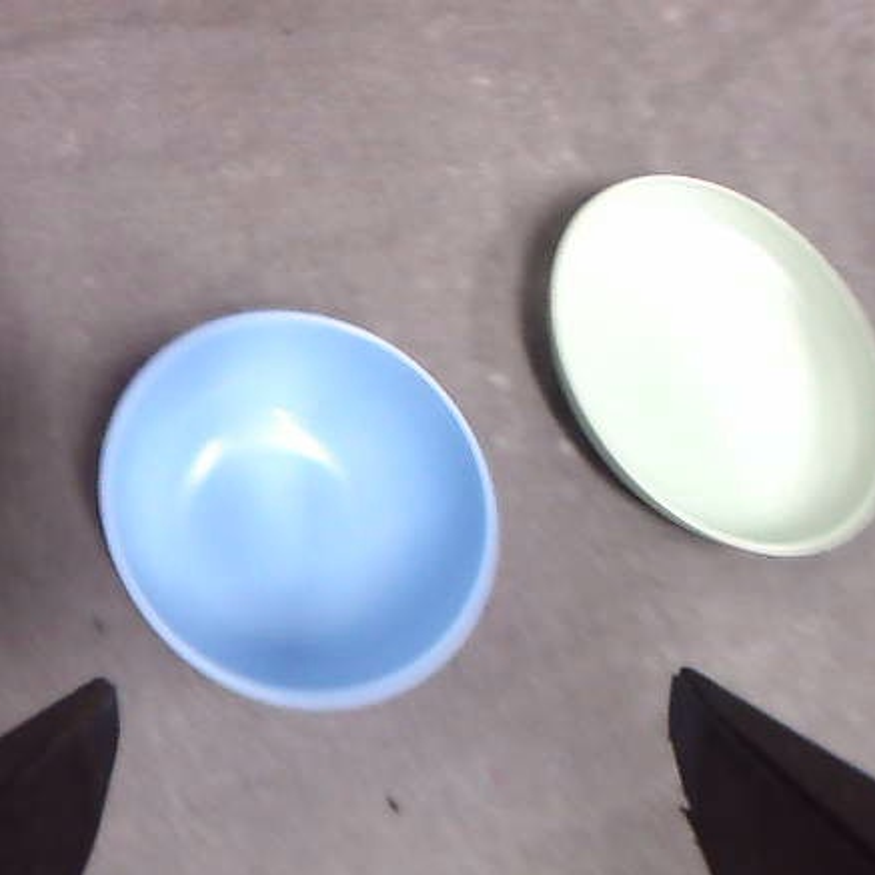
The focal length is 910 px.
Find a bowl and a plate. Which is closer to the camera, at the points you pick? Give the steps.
Bowl: at (299, 507), depth: about 35.1 cm
Plate: at (723, 361), depth: about 47.0 cm
Depths: 35.1 < 47.0
Closer to the camera: bowl
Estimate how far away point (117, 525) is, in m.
0.28
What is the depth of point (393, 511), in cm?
35.3
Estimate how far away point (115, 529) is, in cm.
28.4
